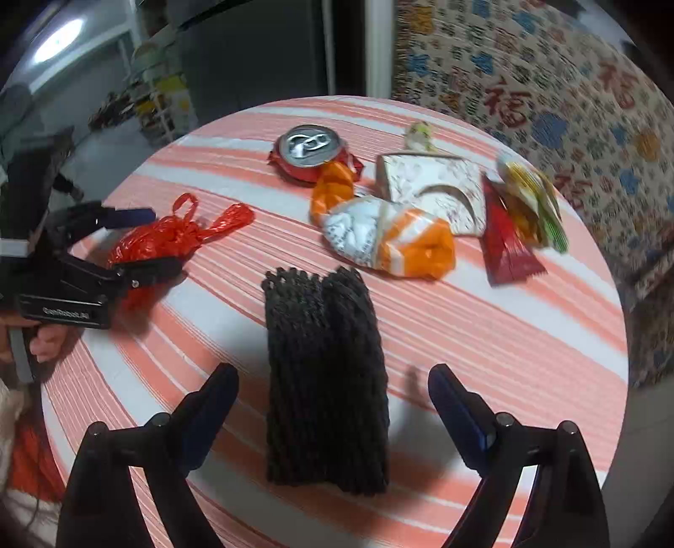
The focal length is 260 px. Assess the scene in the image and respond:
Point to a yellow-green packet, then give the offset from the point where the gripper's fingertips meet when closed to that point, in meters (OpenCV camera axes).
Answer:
[531, 198], offset (0.141, -0.103, 0.008)

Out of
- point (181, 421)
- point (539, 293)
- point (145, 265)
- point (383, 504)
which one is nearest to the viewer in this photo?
point (181, 421)

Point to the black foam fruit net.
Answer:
(324, 380)

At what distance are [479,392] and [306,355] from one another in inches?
3.82

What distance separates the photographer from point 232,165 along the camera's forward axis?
217mm

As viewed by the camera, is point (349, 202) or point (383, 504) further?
point (349, 202)

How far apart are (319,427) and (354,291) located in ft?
0.238

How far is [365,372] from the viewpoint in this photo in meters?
0.115

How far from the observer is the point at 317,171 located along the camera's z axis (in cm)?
18.8

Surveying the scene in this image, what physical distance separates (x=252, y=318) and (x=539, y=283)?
20.7 cm

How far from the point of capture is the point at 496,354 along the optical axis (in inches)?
5.08

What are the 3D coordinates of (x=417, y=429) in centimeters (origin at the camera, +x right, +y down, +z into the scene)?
(4.2, 7.0, 11.2)

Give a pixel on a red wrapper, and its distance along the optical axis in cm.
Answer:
(506,245), 15.3 cm

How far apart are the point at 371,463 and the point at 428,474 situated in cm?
3.3

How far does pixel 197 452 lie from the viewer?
62mm

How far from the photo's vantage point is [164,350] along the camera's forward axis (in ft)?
0.417

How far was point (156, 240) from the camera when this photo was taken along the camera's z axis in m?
0.141

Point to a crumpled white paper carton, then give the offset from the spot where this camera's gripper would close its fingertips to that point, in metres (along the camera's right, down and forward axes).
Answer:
(434, 186), offset (0.072, -0.113, 0.039)

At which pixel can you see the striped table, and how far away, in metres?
(506, 358), 0.127 metres

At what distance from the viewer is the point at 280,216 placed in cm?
17.7

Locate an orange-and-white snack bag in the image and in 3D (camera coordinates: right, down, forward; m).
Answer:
(392,240), at (0.033, -0.028, 0.143)

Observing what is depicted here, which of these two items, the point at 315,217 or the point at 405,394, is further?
the point at 315,217

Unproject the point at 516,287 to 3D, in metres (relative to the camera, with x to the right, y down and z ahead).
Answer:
(0.132, -0.002, 0.154)
